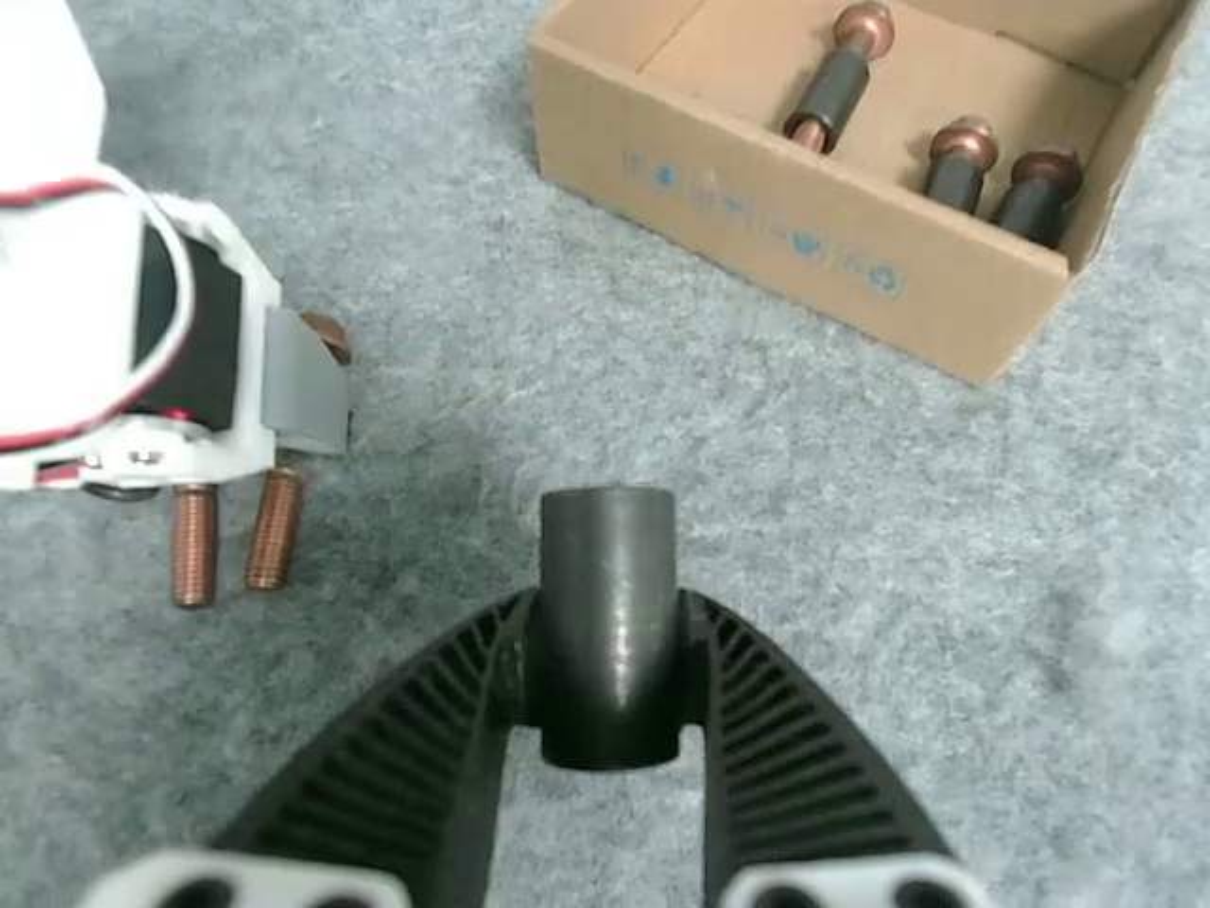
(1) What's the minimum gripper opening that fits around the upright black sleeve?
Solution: 20 millimetres
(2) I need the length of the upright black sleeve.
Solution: 36 millimetres
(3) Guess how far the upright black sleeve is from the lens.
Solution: 110 millimetres
